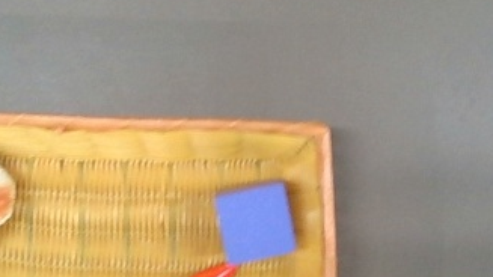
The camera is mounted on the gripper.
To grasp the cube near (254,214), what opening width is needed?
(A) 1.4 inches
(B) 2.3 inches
(B) 2.3 inches

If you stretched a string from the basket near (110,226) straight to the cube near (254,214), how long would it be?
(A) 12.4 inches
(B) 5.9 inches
(B) 5.9 inches

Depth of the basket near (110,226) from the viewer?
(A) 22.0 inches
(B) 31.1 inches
(A) 22.0 inches

